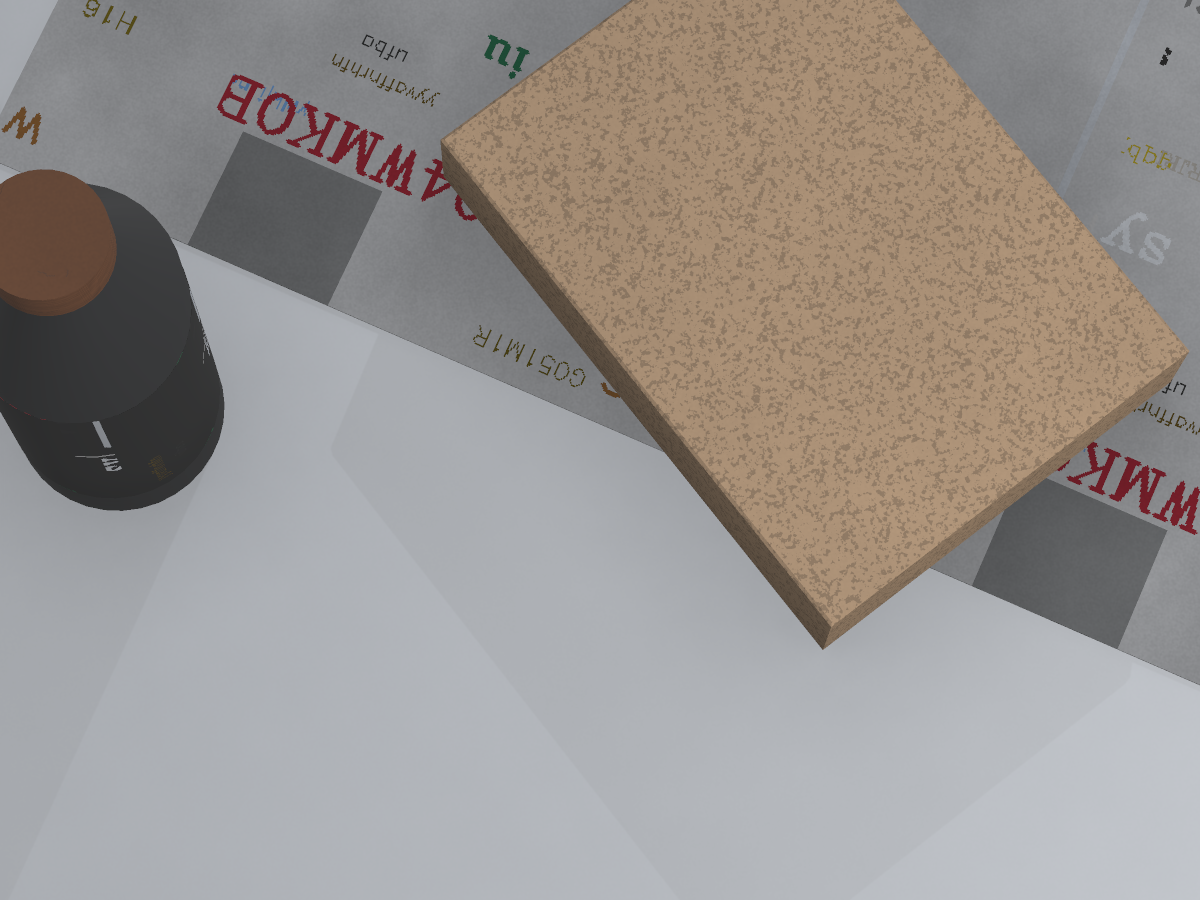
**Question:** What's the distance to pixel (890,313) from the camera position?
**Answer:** 38.6 in

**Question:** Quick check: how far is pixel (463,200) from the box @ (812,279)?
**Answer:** 3.9 in

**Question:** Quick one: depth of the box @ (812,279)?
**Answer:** 38.6 in

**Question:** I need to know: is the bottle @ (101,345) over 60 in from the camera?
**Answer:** nope

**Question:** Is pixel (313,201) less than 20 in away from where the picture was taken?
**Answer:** nope

